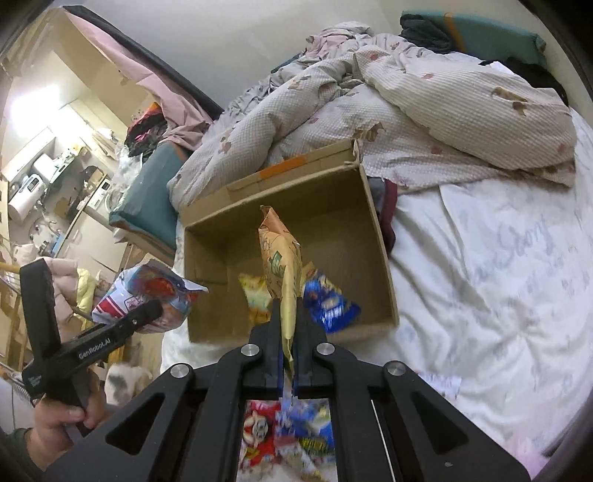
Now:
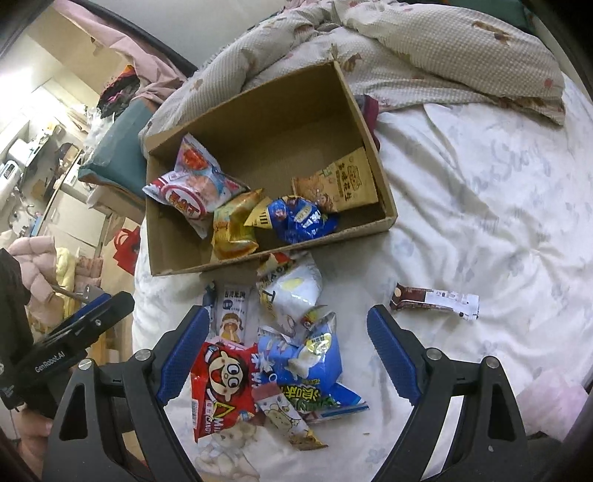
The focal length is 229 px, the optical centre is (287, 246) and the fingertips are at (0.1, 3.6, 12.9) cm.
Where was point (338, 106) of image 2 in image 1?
[359, 198]
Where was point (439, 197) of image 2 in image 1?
[441, 290]
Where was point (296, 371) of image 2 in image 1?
[310, 430]
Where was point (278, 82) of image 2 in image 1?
[307, 183]
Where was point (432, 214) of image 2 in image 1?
[434, 306]
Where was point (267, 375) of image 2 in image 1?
[287, 429]
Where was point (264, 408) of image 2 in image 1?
[282, 453]
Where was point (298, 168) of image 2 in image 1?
[324, 255]
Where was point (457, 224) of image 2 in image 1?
[454, 315]
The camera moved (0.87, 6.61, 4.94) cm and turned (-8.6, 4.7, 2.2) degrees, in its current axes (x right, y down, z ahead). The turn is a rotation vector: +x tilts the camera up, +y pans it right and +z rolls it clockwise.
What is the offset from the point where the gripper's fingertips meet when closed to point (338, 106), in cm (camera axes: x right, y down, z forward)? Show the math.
In image 1: (359, 198)
Lens distortion: too large to triangulate
Depth by eye ≈ 25.8 cm
Right of the camera ≈ 6.8 cm
Down from the camera ≈ -18.7 cm
Offset = (right, down, depth) − fingertips = (6.8, -18.7, 25.8) − (0.1, 3.6, 12.9) = (6.7, -22.3, 12.9) cm
Between the fingers? no
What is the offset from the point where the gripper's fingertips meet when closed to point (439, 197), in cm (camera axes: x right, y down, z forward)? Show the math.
In image 1: (441, 290)
Lens distortion: too large to triangulate
Depth by eye ≈ 21.3 cm
Right of the camera ≈ 17.2 cm
Down from the camera ≈ -5.5 cm
Offset = (right, down, depth) − fingertips = (17.2, -5.5, 21.3) − (0.1, 3.6, 12.9) = (17.1, -9.1, 8.4) cm
Between the fingers? no
